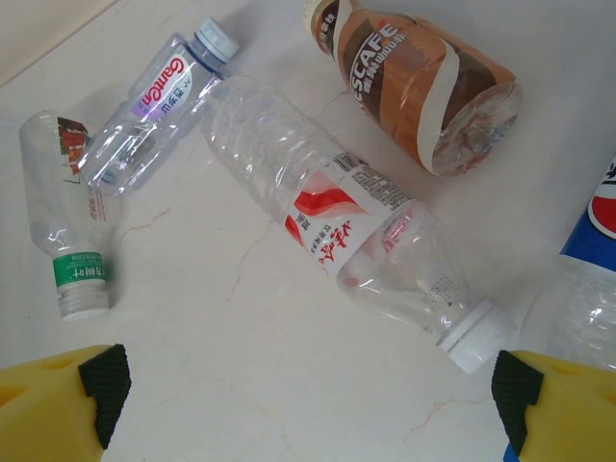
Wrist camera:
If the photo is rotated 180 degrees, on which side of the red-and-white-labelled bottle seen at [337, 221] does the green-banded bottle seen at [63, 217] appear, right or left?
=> right
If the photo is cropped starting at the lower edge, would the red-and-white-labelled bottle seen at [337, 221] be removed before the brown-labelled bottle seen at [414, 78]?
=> yes
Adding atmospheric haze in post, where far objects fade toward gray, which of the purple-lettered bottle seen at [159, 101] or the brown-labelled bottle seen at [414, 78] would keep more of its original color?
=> the brown-labelled bottle
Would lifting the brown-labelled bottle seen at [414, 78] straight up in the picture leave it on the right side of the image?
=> yes
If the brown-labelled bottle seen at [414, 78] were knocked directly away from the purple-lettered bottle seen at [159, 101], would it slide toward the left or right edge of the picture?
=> right
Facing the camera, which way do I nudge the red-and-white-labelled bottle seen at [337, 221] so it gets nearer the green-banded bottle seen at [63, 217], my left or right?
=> right
